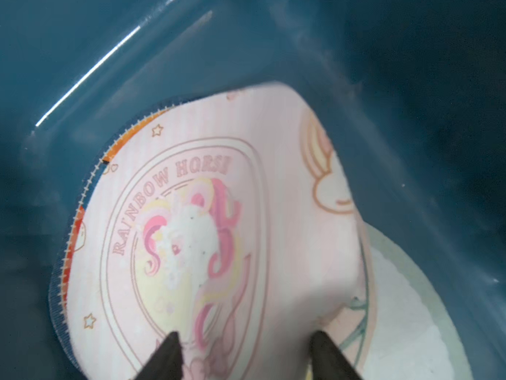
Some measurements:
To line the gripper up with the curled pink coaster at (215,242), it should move 17 millimeters left and 18 millimeters up.
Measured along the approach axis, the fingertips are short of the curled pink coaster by 42 millimeters.
